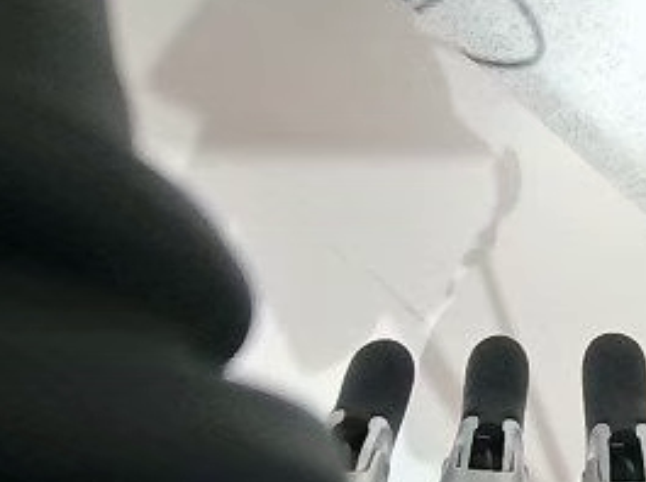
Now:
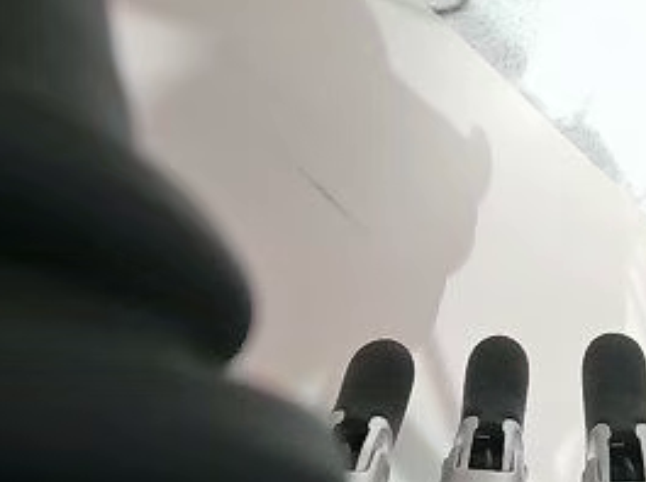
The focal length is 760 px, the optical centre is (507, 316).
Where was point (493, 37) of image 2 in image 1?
[563, 111]
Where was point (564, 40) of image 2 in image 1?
[633, 108]
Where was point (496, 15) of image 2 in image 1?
[566, 89]
